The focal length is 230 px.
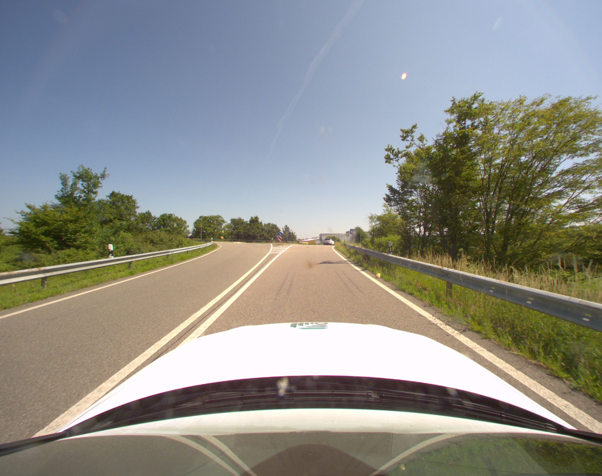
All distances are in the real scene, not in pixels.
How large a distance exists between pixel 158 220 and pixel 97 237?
67.4 metres

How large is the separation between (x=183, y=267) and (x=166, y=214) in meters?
73.0

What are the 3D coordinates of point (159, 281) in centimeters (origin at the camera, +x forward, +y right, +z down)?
(822, -491, 149)

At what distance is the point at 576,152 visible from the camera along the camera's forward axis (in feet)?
30.0

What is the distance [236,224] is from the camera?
74.7 meters

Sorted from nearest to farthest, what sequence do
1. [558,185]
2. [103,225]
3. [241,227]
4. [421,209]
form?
[558,185] → [103,225] → [421,209] → [241,227]

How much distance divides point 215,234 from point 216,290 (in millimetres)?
69519

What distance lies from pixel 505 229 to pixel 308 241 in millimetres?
65619

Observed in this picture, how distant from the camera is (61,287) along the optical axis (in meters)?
6.92

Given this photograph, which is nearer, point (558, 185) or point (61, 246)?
point (558, 185)

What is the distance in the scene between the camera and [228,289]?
6.73 metres

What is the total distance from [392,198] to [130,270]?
1751 centimetres

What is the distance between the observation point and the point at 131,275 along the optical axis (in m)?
9.62

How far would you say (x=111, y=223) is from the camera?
48.4 feet

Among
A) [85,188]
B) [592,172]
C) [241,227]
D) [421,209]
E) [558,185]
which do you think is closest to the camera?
[592,172]

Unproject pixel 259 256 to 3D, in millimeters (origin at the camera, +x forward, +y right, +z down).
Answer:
(16956, -2963, 1316)

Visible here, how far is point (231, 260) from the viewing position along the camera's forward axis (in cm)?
1486

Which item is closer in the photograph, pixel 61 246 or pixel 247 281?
pixel 247 281

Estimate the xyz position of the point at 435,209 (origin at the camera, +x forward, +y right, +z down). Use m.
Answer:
(12.22, 7.18, -1.49)

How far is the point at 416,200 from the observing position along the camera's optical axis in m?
20.2

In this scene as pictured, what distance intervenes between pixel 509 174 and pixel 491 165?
6.23ft

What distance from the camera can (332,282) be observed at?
7397mm
